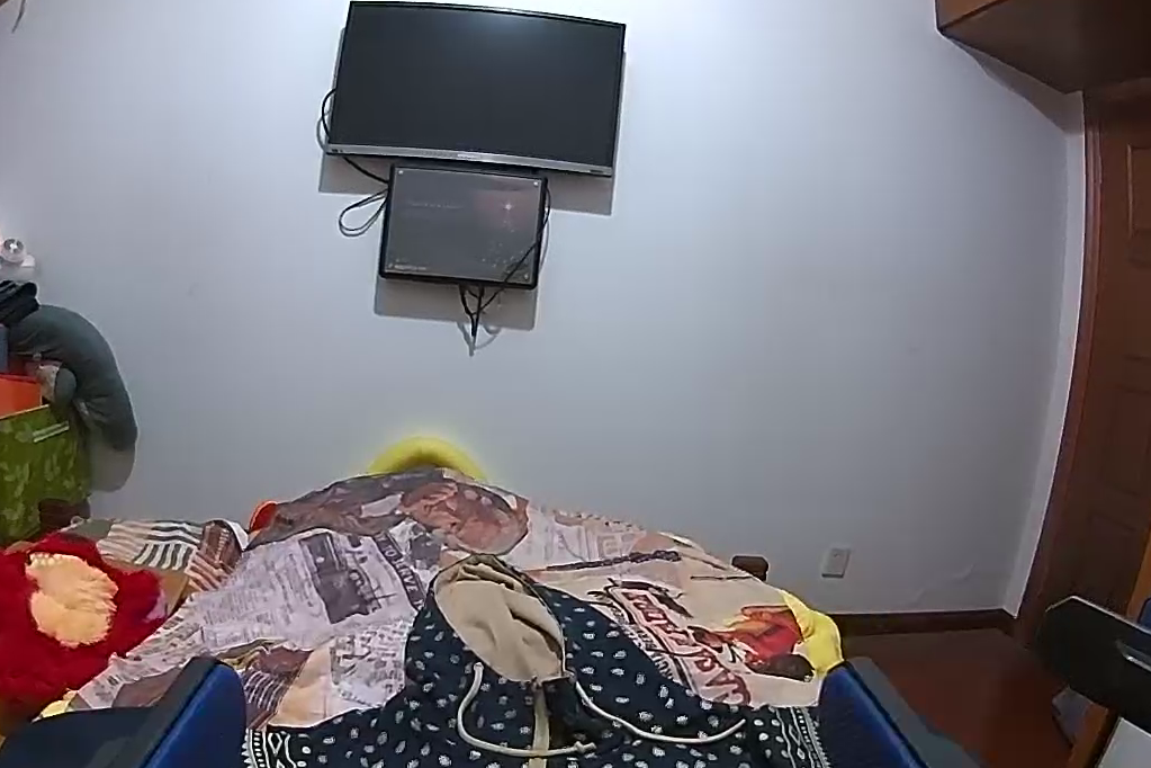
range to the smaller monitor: 1.7 m
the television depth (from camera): 1.6 m
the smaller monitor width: 0.4 m
